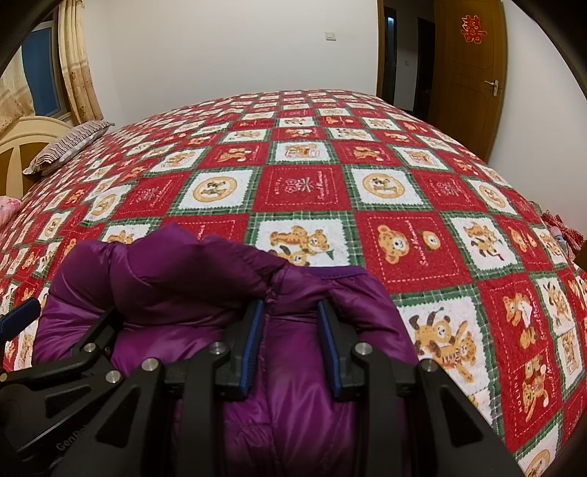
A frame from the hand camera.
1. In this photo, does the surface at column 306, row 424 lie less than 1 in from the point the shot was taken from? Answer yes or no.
No.
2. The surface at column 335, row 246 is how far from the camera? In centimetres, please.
17.7 cm.
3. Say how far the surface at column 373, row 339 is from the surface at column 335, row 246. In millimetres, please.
95 mm.
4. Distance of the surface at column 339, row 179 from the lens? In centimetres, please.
24.5 cm.
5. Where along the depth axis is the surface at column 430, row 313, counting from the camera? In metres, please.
0.126 m.
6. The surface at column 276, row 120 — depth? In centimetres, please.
44.8 cm.
